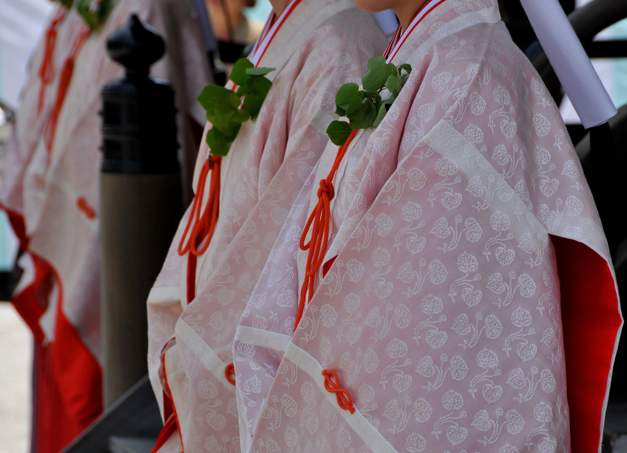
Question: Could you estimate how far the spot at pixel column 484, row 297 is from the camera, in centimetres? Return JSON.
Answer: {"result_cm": 133.3}

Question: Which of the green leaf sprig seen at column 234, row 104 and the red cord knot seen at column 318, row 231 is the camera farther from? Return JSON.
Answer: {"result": "green leaf sprig"}

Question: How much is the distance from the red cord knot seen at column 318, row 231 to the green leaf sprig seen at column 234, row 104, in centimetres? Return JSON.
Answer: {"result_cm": 35.4}

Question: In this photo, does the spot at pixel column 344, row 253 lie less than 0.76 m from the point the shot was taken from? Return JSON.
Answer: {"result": false}

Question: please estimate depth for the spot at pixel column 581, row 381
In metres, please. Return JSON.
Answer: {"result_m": 1.412}

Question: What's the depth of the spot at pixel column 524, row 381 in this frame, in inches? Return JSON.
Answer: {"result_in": 52.3}

